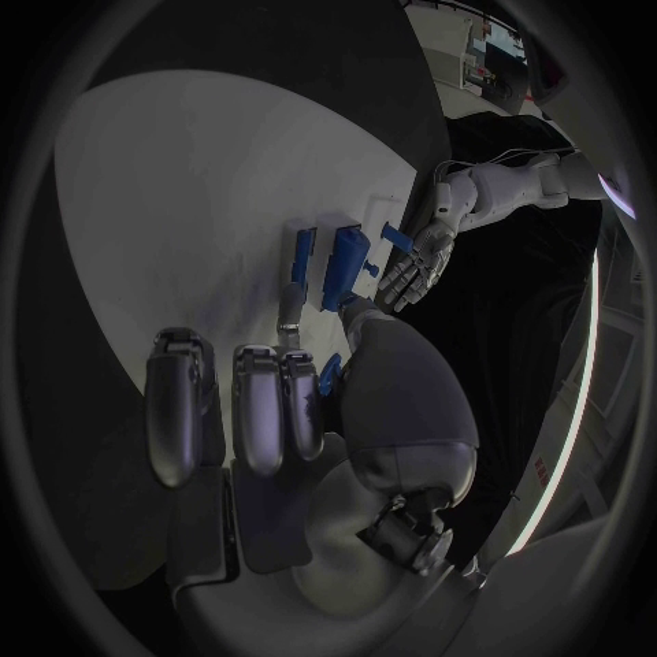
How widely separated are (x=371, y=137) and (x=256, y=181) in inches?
4.85

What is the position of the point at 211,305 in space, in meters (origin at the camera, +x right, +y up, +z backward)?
(-0.066, 0.010, -0.097)

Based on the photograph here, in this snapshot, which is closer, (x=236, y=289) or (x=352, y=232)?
(x=236, y=289)

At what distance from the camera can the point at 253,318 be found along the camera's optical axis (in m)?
0.132

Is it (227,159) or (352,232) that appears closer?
(227,159)

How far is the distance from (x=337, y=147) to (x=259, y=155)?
0.067 meters

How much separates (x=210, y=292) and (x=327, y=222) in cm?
9.2

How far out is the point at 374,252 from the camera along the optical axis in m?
0.250

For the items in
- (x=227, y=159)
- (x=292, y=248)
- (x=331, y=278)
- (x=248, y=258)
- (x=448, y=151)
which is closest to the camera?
(x=227, y=159)

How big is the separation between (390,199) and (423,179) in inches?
7.55

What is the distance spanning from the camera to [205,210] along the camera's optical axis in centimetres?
7.0

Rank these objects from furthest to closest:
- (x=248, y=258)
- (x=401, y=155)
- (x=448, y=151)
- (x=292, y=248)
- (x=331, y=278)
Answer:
(x=448, y=151)
(x=401, y=155)
(x=331, y=278)
(x=292, y=248)
(x=248, y=258)

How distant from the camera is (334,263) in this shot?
0.146 metres

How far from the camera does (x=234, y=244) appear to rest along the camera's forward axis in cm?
9.2

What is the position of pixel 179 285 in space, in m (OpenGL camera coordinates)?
(-0.072, 0.017, -0.075)

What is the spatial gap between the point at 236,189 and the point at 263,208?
0.068 ft

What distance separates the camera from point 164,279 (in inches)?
2.64

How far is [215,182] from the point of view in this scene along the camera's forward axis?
0.067 metres

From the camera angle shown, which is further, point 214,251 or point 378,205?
point 378,205

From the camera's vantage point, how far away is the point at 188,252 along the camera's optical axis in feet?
0.235

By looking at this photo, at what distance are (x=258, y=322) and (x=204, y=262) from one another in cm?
6.3

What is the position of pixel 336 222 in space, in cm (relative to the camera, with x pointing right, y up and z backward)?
(1.0, 6.7, -13.7)

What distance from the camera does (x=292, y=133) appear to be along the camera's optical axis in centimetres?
8.2
